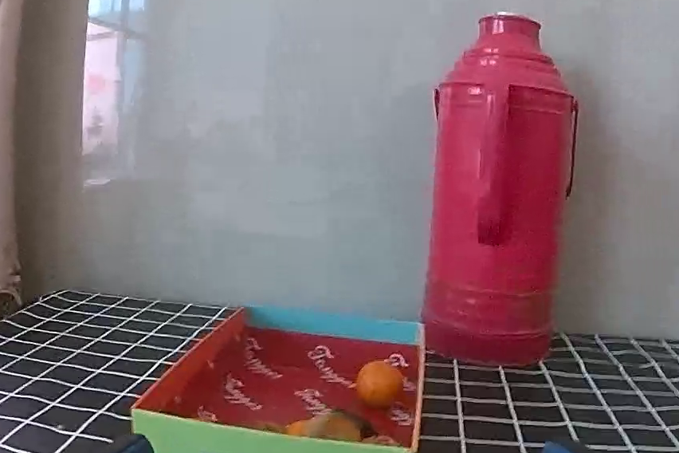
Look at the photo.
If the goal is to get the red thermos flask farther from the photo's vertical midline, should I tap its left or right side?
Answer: Left
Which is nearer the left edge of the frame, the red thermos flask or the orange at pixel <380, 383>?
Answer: The orange
